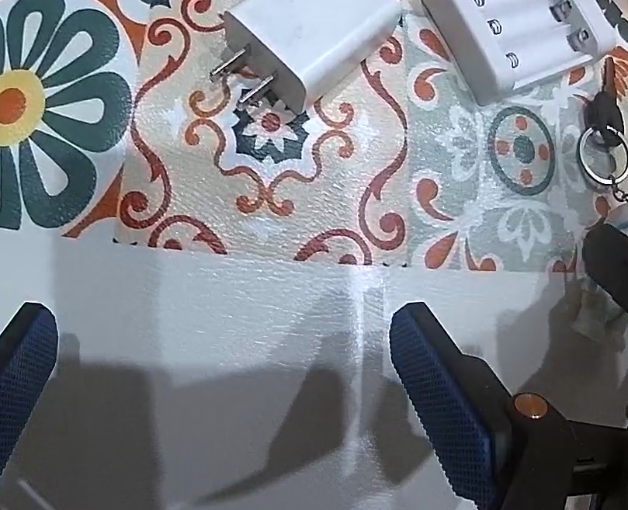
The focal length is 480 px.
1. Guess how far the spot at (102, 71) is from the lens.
14.1 cm
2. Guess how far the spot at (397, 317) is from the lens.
11.9 cm
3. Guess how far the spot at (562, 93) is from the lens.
16.6 cm
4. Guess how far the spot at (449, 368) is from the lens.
9.4 cm
